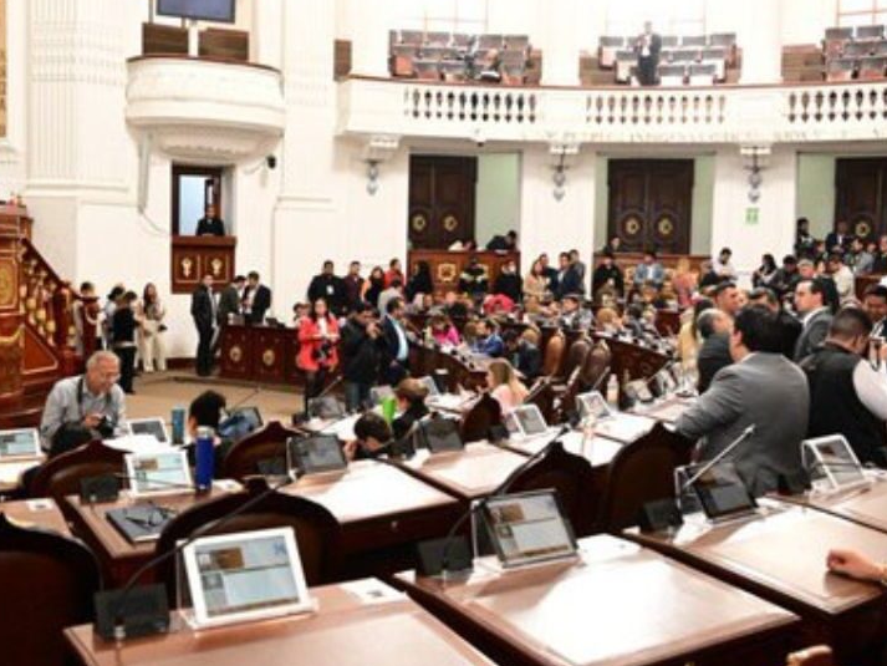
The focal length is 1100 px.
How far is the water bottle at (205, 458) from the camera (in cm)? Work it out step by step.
Opposite edges: (205, 426), (203, 492)
Actual size ~ 23.7 cm
Size in pixels = sqrt((205 - 203)**2 + (492 - 426)**2) = 66 px
Depth = focal length * actual size / size in pixels = 1100 * 23.7 / 66 = 395.0 cm
